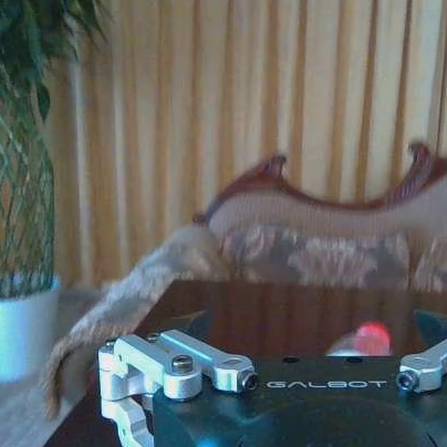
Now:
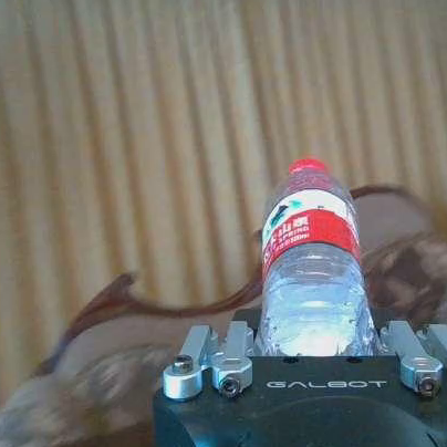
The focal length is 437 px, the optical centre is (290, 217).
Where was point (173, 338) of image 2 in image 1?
[307, 222]
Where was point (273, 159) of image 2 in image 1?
[446, 68]
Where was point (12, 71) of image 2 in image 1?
out of view
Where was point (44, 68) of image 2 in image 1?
out of view
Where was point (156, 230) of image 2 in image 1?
[311, 119]
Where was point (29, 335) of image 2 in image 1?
[187, 188]
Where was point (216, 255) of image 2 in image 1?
[361, 156]
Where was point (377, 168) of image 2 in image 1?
out of view
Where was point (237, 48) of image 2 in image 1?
out of view
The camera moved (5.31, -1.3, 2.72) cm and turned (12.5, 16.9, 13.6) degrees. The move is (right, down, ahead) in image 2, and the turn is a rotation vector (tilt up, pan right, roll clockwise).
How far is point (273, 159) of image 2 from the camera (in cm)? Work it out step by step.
Same point in image 1: (446, 68)
Lens distortion: small
With the camera's turn undone = (446, 68) rotated by (-12.5, -16.9, -13.6) degrees = (283, 158)
Parallax in x = 283 - 273 = 10 px
Pixels from centre = 283 - 290 = -7 px
Depth = (focal length · move right - pixels from centre · move ahead) / parallax = (437 · 5.31 - (-7) · 2.72) / 10 = (2320.47 - (-19.04)) / 10 = 2339.51 / 10 = 234.0 cm
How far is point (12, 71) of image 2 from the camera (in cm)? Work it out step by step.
Same point in image 1: out of view, so can't triangulate
Estimated depth ≈ 194.4 cm
